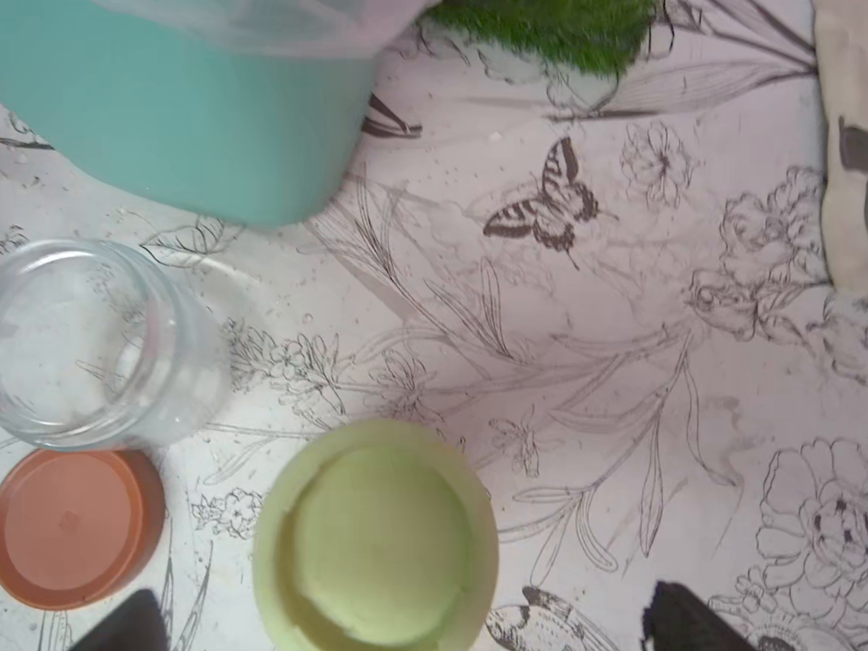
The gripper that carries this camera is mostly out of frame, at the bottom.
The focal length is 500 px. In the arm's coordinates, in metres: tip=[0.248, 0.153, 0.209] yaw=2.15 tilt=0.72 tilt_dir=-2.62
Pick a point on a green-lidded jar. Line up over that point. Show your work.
Green-lidded jar: at (375, 560)
Going straight down, the gripper lands at: (398, 558)
Error right in the image ≈ -0.007 m
Error up in the image ≈ 0.000 m
Image right, in the arm's axes = (cos(yaw), sin(yaw)) = (cos(2.15), sin(2.15)) = (-0.547, 0.837)
Image up, in the arm's axes = (-sin(yaw), cos(yaw)) = (-0.837, -0.547)
Move = error right × image right + error up × image up = -0.007 × (-0.547, 0.837) + 0.000 × (-0.837, -0.547) = (0.004, -0.006) m
New position = tip + move = (0.248, 0.153) + (0.004, -0.006) = (0.252, 0.147) m
Distance to move = √(0.004² + (-0.006)²) = 0.007 m
Lined up already (within 0.02 m)? 0.007 < 0.02, so yes
